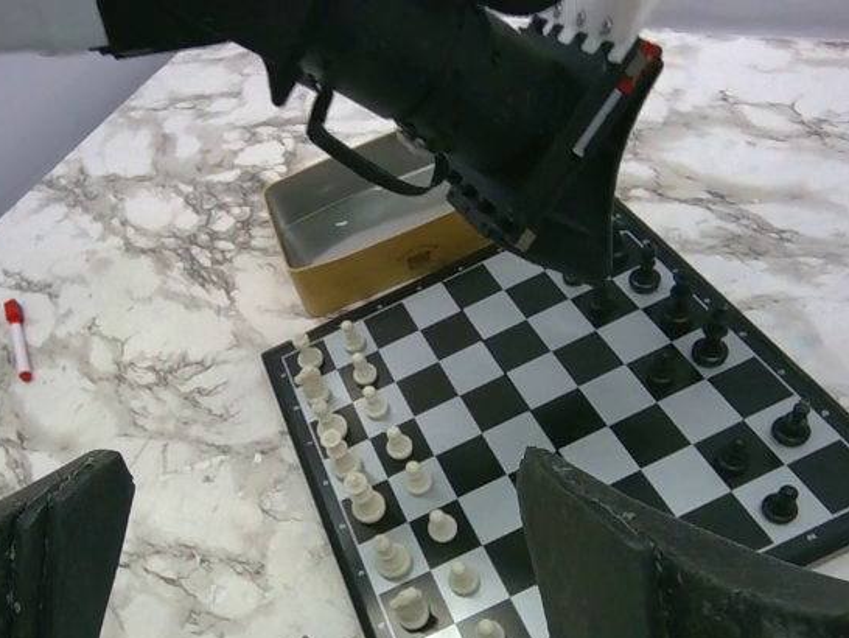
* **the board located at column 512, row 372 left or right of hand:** right
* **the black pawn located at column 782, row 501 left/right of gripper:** right
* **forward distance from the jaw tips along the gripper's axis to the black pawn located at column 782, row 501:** 8.1 cm
